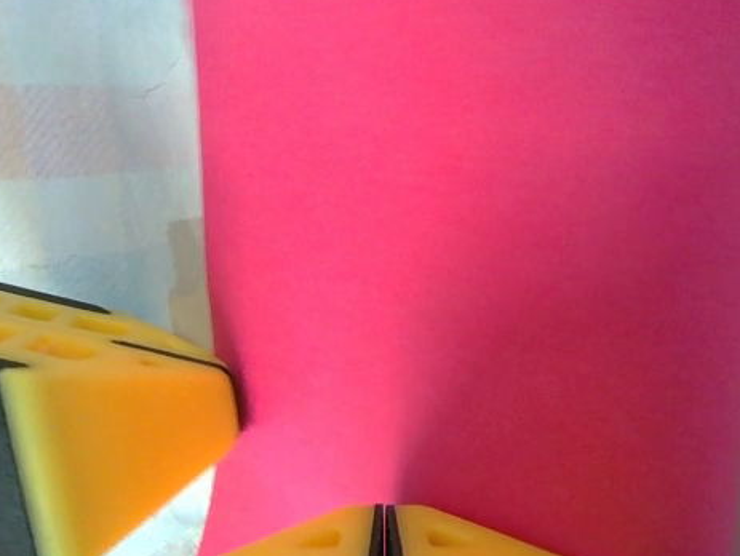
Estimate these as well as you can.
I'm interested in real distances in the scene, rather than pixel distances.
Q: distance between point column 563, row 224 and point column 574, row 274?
approximately 0.5 centimetres
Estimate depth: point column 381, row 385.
approximately 9.2 centimetres
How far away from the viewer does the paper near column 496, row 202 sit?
approximately 7.2 centimetres
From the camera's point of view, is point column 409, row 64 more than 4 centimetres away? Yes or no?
yes
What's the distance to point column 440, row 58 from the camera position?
approximately 7.4 centimetres
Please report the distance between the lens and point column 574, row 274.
approximately 6.7 centimetres
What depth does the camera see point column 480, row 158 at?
approximately 7.3 centimetres
